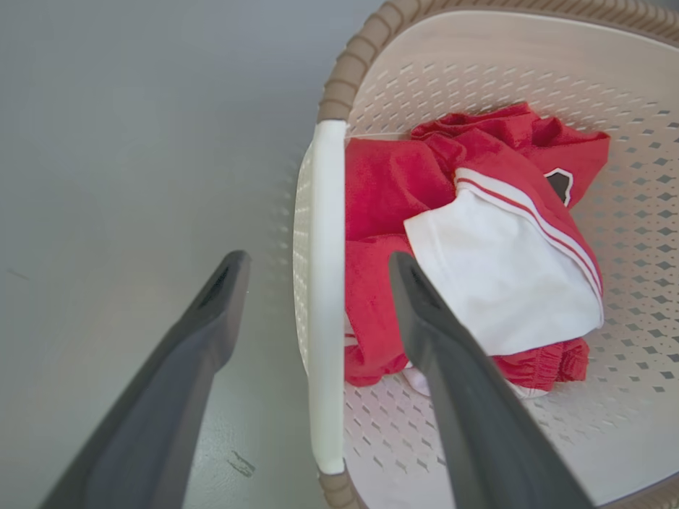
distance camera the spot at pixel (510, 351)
220 millimetres
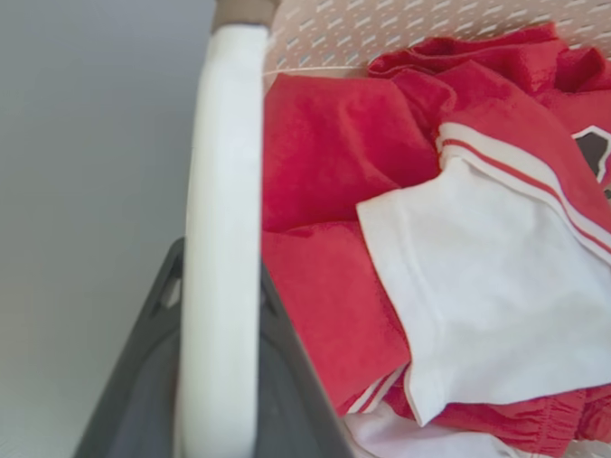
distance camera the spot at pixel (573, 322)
199 millimetres
